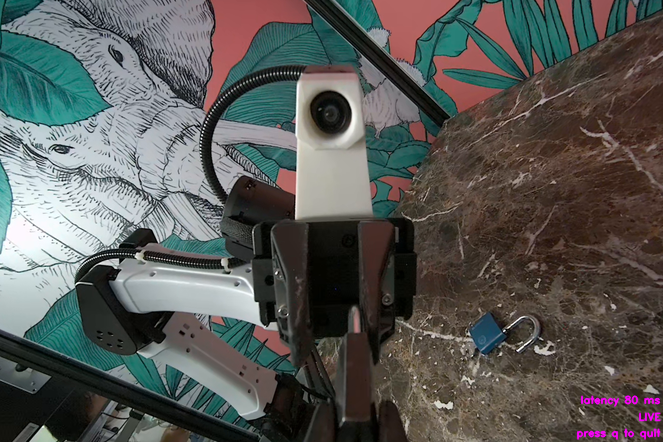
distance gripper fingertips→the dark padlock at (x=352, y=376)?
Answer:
Approximately 1.6 cm
